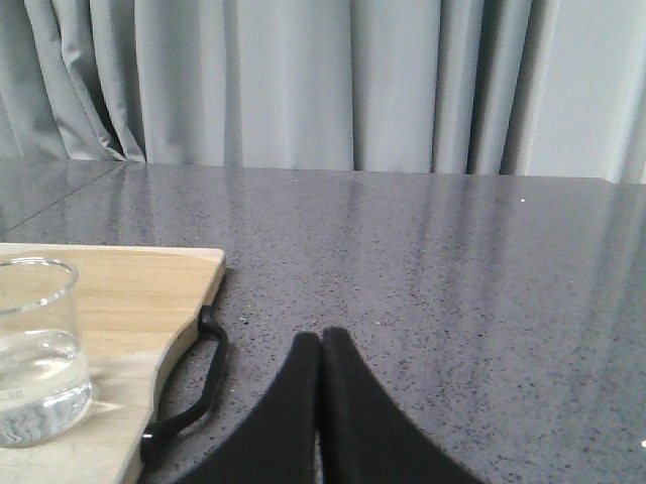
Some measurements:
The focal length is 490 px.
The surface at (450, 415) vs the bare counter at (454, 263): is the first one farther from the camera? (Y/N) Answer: N
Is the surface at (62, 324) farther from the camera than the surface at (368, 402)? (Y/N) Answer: Y
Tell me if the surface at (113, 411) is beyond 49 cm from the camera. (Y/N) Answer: N
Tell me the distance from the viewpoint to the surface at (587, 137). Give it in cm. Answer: 68.8
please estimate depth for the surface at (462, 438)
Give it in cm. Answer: 23.2
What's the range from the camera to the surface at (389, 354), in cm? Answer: 29.0
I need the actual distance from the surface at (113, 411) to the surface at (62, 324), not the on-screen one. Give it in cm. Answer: 4.6
